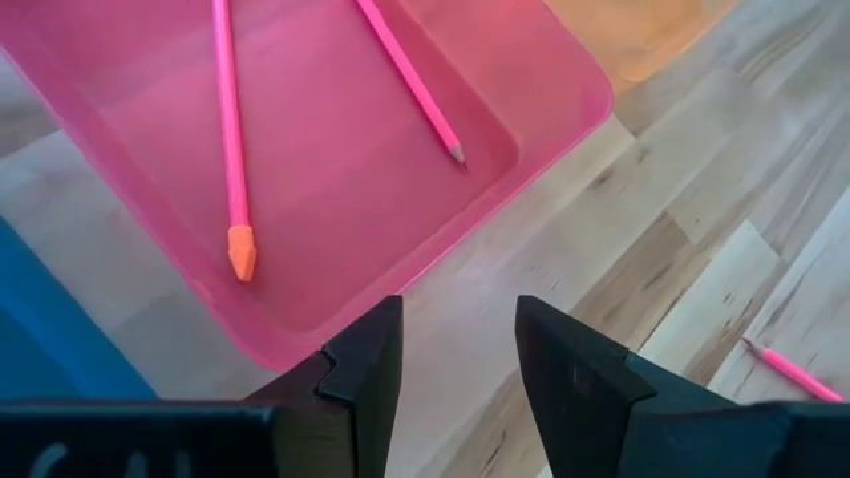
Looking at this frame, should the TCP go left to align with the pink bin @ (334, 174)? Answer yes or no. Yes
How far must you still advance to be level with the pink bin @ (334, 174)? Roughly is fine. The pink bin @ (334, 174) is 12 cm ahead.
